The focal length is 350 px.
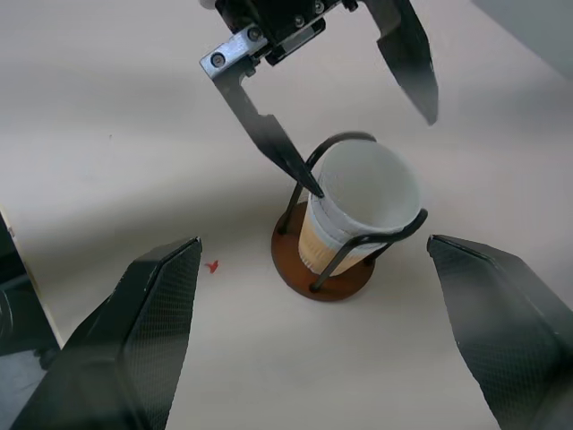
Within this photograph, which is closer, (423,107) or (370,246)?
(423,107)

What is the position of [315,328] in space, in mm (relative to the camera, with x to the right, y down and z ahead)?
(30, 100, 313)

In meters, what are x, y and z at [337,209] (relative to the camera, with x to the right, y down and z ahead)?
(0.037, -0.004, 0.233)

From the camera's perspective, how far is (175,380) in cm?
7.9

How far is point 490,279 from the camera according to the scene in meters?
0.075

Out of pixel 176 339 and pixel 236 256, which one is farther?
pixel 236 256

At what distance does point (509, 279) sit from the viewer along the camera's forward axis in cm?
7.0

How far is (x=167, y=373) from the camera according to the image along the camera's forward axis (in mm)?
74

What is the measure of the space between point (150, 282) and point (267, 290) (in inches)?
10.09

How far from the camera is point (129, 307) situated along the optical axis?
64 millimetres

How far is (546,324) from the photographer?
6.1 cm

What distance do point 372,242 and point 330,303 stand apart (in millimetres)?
110

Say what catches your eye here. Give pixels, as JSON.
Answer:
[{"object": "wire cup holder", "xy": [336, 285]}]

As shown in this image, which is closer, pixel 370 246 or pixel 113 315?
pixel 113 315

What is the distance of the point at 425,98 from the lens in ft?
0.590

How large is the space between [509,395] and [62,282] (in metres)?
0.324

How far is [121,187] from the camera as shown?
34.0 centimetres

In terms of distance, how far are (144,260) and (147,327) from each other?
1.8cm
